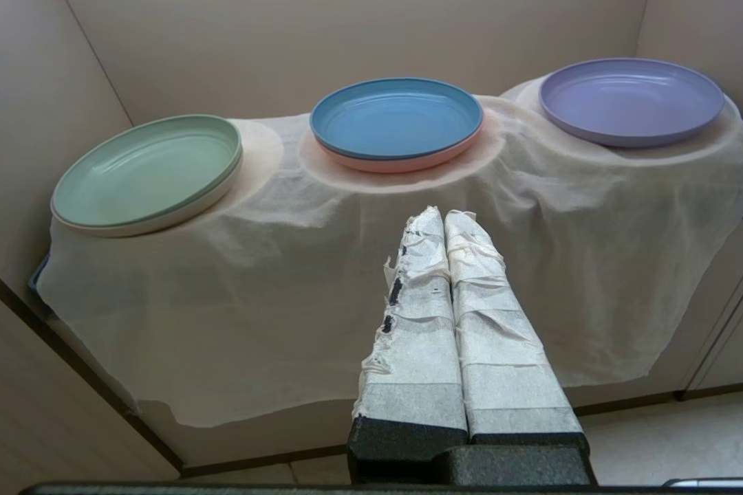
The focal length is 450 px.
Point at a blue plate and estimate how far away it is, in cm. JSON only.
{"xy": [388, 119], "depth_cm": 53.9}
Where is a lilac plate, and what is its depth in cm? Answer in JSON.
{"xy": [627, 102], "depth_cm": 53.9}
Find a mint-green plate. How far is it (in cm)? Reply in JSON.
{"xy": [162, 163], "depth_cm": 50.4}
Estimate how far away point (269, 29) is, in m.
0.62
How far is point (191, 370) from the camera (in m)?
0.47
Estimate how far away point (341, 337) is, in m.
0.45
